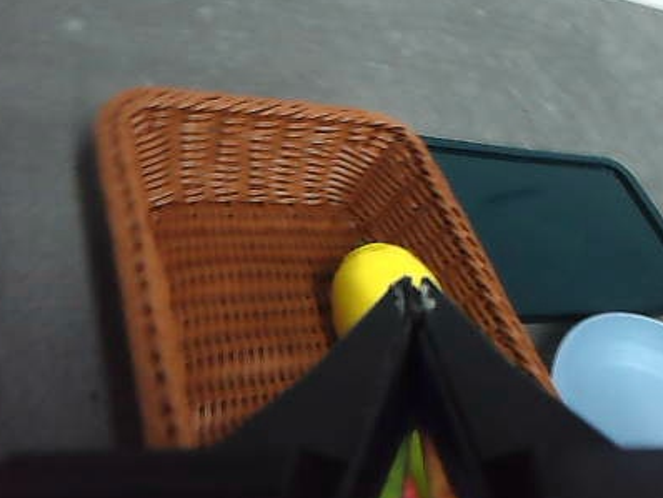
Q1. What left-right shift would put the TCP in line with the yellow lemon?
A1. Left: 2.0 centimetres.

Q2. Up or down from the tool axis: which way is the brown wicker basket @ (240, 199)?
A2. Down.

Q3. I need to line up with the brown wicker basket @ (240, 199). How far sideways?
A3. Left: 10.1 centimetres.

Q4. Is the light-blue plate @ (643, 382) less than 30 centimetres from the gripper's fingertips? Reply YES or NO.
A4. NO.

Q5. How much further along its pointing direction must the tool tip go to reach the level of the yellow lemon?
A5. 21.6 centimetres.

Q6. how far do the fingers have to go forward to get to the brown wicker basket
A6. 28.7 centimetres.

